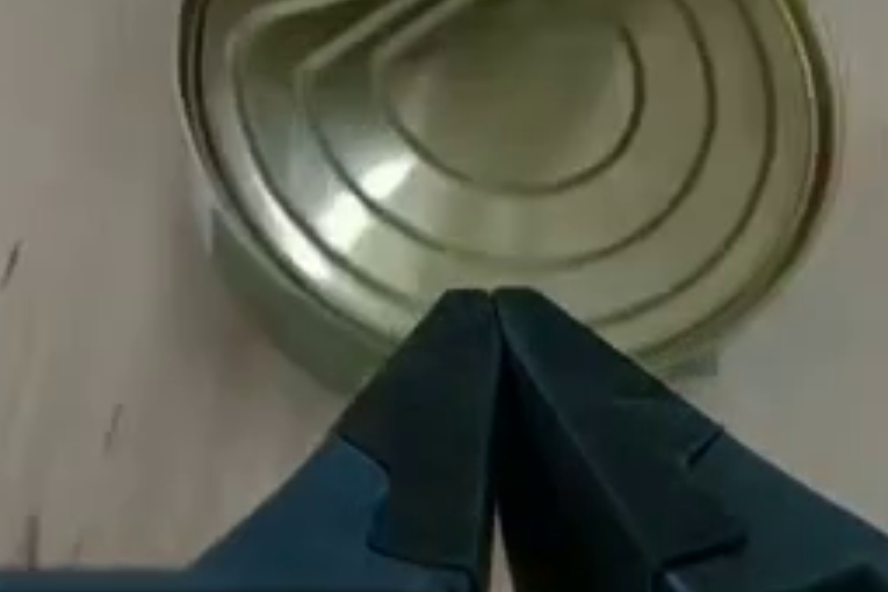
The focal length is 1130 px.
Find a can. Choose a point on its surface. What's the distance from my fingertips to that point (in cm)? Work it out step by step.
Where the fingertips would meet: at (502, 346), depth ≈ 11.0 cm
Can: at (510, 92), depth ≈ 14.7 cm
Forward = object depth − fingertip depth = 14.7 − 11.0 = 3.7 cm
Right of the fingertips ≈ 0.4 cm
Down from the fingertips ≈ -2.6 cm
Straight-line distance = √(forward² + right² + down²) = √(3.7² + 0.4² + (-2.6)²) = 4.5 cm
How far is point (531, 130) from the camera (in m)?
0.145
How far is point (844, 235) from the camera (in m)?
0.176
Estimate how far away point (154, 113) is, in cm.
17.0
